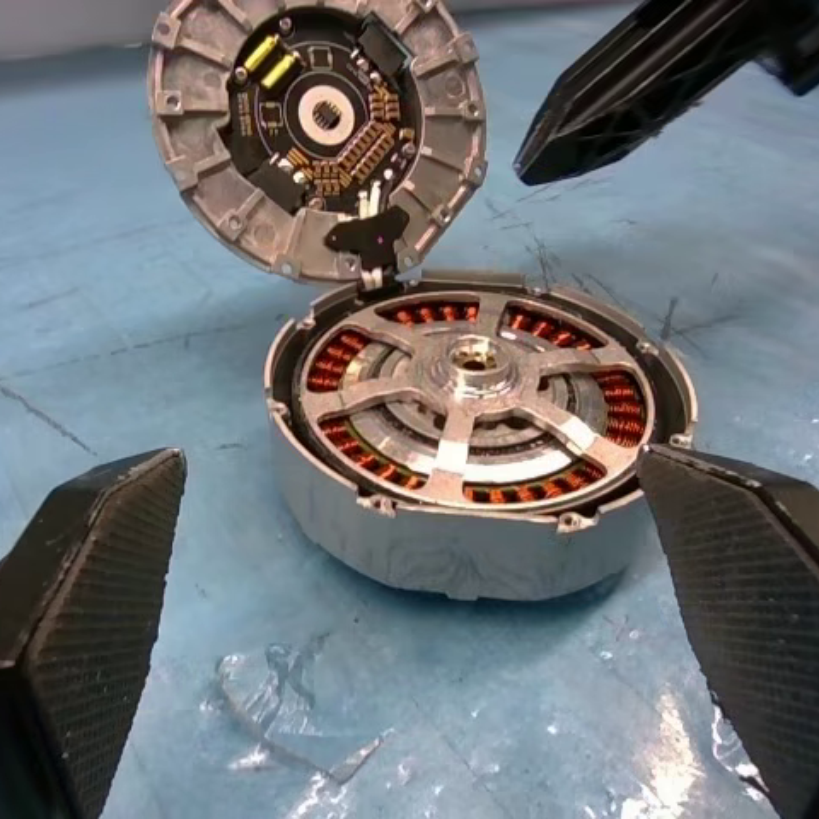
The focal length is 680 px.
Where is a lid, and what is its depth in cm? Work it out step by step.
Location: (319, 128)
Edge pixels: (159, 143), (483, 143)
Size in the image = 483 − 159 = 324 px
Physical size ≈ 8.7 cm
Distance from the camera = focal length × physical size / size in the image = 680 × 8.7 / 324 = 18.3 cm
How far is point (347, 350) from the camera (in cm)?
16.7
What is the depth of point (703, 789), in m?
0.114
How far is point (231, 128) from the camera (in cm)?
17.1
